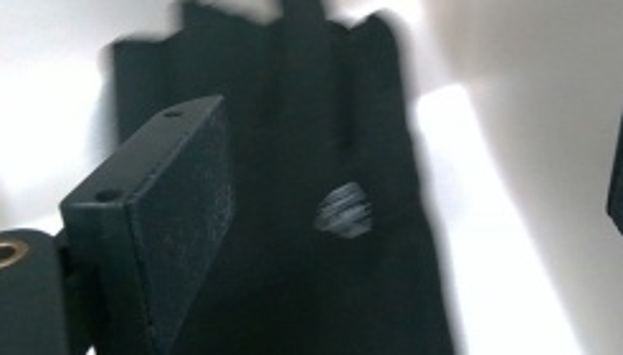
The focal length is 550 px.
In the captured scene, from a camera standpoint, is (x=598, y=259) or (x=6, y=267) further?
(x=598, y=259)

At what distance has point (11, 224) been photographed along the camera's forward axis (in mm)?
245

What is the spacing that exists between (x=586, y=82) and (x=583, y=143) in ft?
0.079

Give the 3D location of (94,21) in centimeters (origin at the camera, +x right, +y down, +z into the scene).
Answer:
(-8.9, -6.5, 23.9)

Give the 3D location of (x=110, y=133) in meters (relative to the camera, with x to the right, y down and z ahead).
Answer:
(-0.085, -0.020, 0.248)

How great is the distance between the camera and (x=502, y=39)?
8.46 inches

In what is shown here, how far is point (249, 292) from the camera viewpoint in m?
0.222

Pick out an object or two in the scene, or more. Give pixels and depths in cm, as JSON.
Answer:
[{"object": "black glove", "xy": [317, 323], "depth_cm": 21.9}, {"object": "white bin", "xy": [560, 44], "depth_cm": 18.4}]

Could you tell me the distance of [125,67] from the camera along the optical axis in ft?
0.825

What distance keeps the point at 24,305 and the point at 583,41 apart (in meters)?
0.173

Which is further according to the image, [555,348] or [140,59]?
[140,59]

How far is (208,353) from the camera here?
0.215 metres

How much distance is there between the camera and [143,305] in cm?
7.8

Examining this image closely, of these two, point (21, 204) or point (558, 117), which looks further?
point (21, 204)

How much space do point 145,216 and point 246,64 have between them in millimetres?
182

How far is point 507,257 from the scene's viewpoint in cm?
23.3

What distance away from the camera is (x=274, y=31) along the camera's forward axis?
255mm

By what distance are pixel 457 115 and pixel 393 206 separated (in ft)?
0.185
